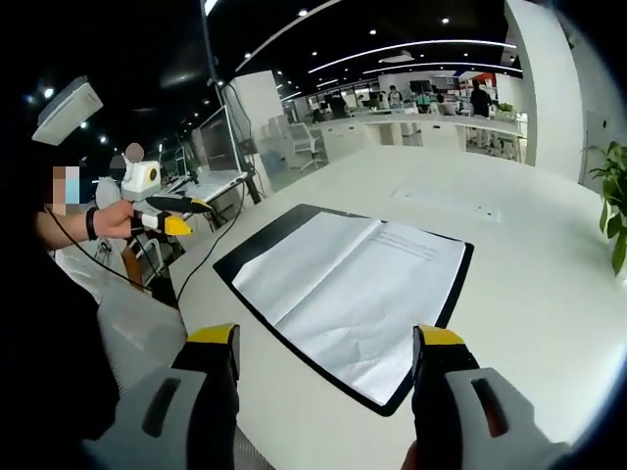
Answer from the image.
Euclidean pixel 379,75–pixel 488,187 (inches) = 217
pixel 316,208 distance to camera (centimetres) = 57
